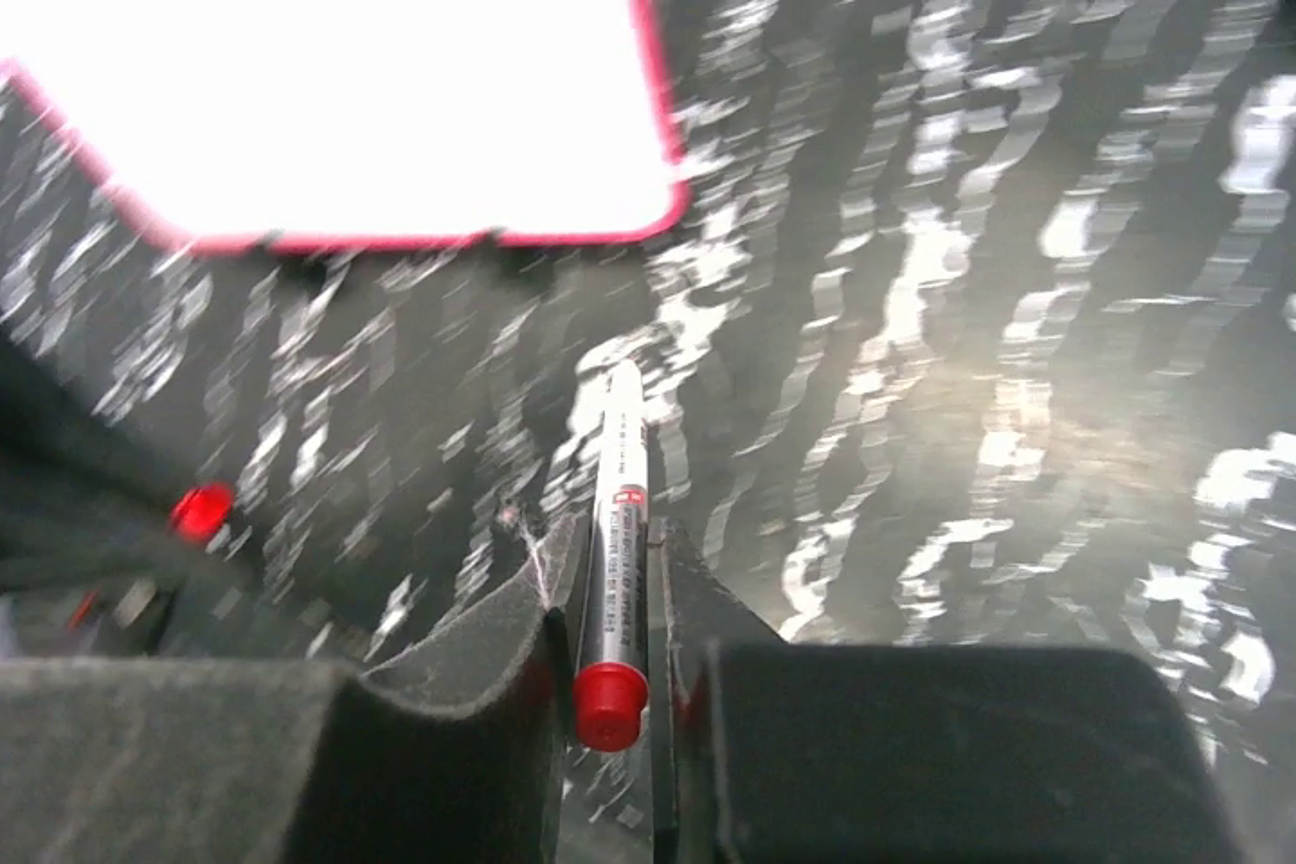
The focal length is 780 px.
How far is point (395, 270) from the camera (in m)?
0.461
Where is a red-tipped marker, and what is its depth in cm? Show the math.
Location: (200, 513)
Endpoints: (181, 536), (223, 487)
Size in pixels = sqrt((223 - 181)^2 + (536 - 487)^2) = 65 px
Physical size ≈ 2.1 cm
Distance = focal length * physical size / size in pixels = 780 * 2.1 / 65 = 25.2 cm
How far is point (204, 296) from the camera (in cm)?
50.9
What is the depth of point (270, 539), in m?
0.477
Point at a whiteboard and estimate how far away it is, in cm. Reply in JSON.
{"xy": [337, 125], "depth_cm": 34.8}
